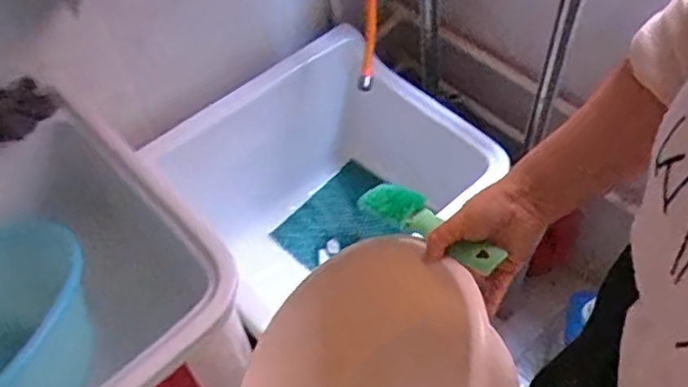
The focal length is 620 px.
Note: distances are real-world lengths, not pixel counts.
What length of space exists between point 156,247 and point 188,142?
0.203m

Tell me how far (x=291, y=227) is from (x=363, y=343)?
0.559 meters

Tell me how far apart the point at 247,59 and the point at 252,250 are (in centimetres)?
39.5

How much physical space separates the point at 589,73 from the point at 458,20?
360 millimetres

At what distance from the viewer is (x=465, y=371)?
2.499ft

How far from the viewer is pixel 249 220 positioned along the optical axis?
4.067ft

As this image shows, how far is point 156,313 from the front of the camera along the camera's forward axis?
0.934 metres

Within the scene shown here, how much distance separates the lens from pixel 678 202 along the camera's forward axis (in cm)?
28.1

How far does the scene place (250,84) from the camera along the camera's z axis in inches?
40.78

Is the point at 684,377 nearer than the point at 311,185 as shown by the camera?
Yes

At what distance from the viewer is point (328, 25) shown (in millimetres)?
1126

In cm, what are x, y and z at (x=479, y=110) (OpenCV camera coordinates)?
(29.2, -17.8, 132.8)

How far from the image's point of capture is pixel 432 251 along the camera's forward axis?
549 millimetres

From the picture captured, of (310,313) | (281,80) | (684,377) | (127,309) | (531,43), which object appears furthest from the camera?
(531,43)

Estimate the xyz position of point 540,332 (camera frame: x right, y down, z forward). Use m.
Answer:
(0.398, 0.282, 1.255)

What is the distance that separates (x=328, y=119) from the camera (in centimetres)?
123.6

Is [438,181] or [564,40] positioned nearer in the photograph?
[564,40]

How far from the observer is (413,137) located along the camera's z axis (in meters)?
1.371

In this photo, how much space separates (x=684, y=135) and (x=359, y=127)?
3.375 ft

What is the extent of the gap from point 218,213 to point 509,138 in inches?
26.80

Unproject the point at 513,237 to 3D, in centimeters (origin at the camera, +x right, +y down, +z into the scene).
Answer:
(14.5, 3.8, 53.2)

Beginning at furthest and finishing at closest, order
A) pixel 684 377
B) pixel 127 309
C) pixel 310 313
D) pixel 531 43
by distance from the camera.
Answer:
pixel 531 43
pixel 127 309
pixel 310 313
pixel 684 377

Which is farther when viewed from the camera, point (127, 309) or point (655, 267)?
point (127, 309)
